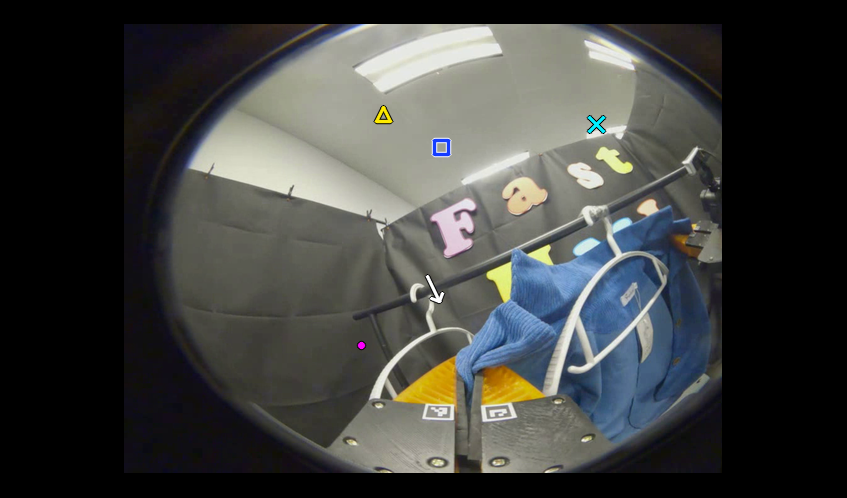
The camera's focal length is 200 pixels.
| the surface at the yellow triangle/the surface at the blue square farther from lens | the surface at the blue square |
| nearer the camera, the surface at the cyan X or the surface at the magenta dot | the surface at the magenta dot |
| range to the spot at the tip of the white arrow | 100cm |
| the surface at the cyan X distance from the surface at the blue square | 226cm |
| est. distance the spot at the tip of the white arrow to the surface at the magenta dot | 47cm |
